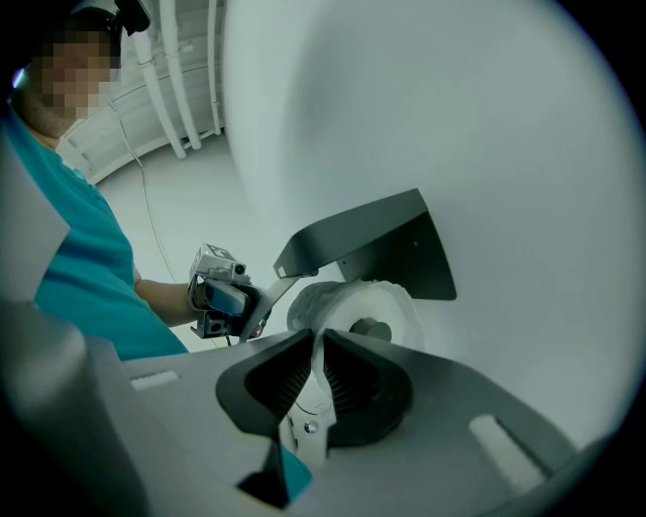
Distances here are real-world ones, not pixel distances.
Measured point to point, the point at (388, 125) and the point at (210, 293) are 26.8 cm apart.
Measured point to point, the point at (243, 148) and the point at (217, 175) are 65.6 cm apart.
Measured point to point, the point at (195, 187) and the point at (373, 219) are 143.3 cm apart.
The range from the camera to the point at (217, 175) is 100.8 cm.
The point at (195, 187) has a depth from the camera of 93.4 cm.
